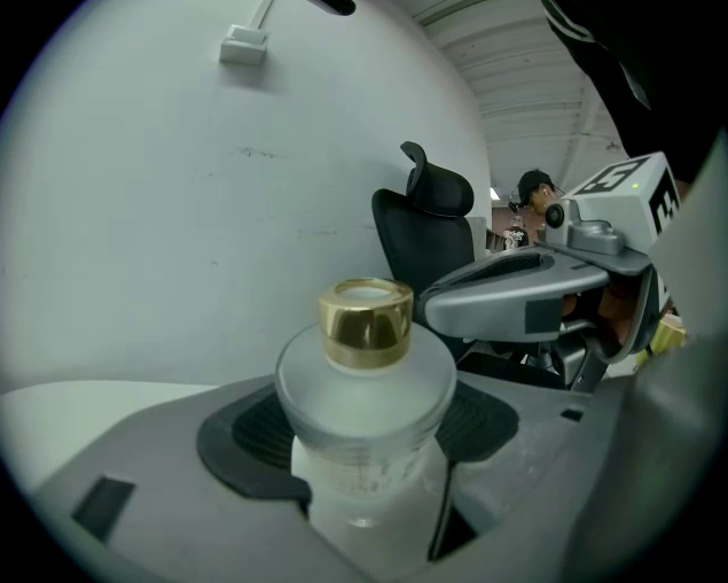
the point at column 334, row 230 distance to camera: 13.3 inches
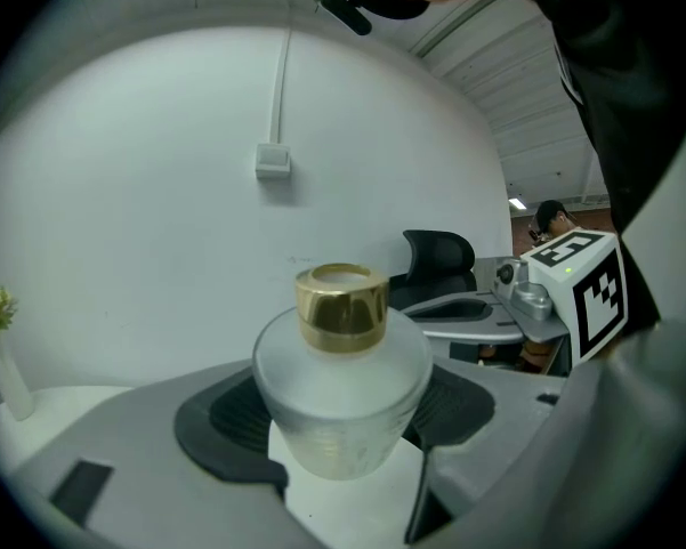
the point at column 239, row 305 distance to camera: 15.4 inches
